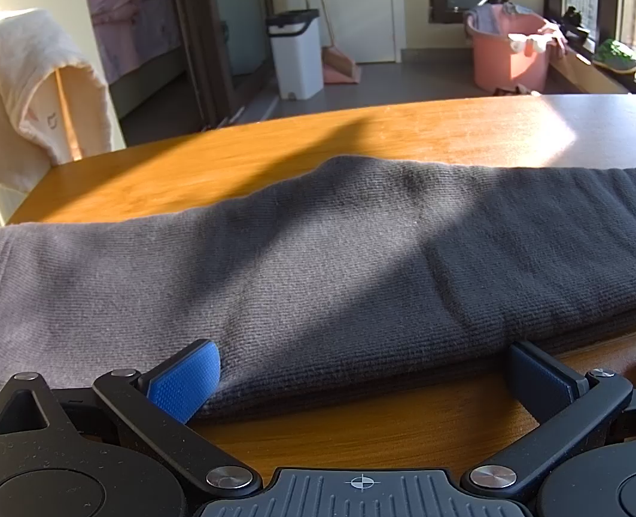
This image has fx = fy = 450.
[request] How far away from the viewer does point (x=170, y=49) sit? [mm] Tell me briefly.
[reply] The depth of point (x=170, y=49) is 2236 mm.
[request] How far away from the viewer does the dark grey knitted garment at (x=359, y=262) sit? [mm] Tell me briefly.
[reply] The depth of the dark grey knitted garment at (x=359, y=262) is 198 mm.
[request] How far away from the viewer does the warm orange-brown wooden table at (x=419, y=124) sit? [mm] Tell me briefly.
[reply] The depth of the warm orange-brown wooden table at (x=419, y=124) is 335 mm.
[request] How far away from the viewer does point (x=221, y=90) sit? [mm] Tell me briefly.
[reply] The depth of point (x=221, y=90) is 1669 mm.
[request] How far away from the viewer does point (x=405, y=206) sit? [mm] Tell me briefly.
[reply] The depth of point (x=405, y=206) is 221 mm.
